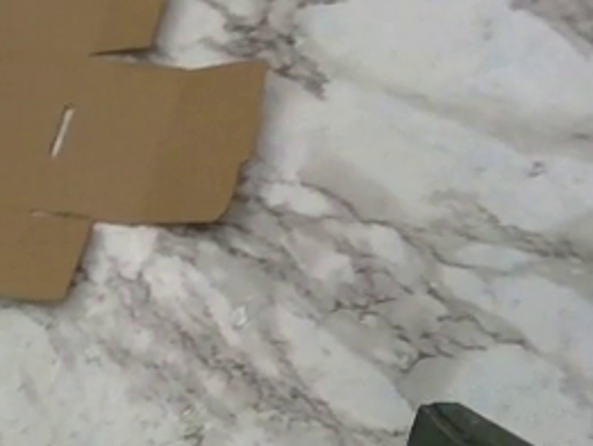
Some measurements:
Find the distance between the spot at pixel (x=398, y=290) and the camera. In cm, please. Format: JSON

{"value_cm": 39.2}

Find the distance between the spot at pixel (x=332, y=78) and the camera. In cm, please. Format: JSON

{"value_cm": 44.6}

Find the distance between the spot at pixel (x=376, y=378) and the camera. In cm, please. Format: JSON

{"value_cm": 37.5}

Find the distance between the spot at pixel (x=260, y=378) and the camera. In cm, please. Format: JSON

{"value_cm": 38.0}

Find the distance between the spot at pixel (x=573, y=169) and the camera. In cm, please. Format: JSON

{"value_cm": 41.0}

